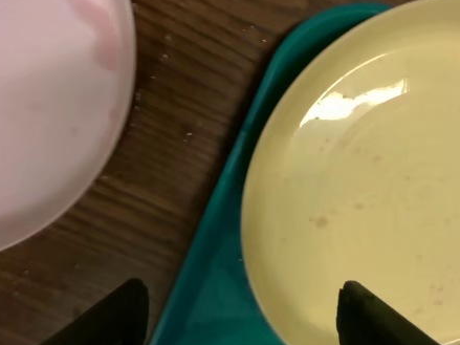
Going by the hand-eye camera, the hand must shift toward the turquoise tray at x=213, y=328 down.
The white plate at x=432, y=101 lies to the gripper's right.
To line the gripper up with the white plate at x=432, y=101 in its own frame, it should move 9.0 cm right and 3.4 cm up.
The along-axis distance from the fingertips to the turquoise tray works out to 5.2 cm.
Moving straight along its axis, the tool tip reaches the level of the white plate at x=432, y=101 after 8.9 cm.
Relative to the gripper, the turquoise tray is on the left.
